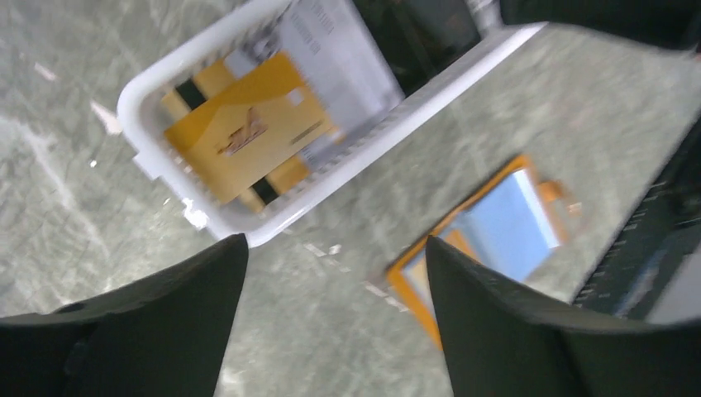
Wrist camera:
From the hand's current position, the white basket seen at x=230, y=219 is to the left.
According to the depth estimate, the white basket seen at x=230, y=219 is 20.8 cm from the camera.
